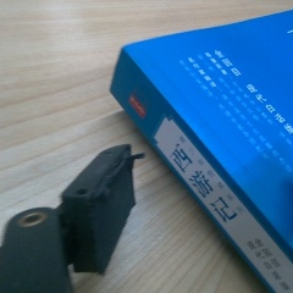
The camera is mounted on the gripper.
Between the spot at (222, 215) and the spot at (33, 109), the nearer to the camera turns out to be the spot at (222, 215).
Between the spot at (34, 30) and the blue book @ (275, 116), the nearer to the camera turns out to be the blue book @ (275, 116).
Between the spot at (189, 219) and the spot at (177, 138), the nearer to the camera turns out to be the spot at (177, 138).
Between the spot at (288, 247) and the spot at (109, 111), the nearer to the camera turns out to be the spot at (288, 247).
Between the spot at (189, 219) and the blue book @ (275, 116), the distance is sixty-five millimetres.
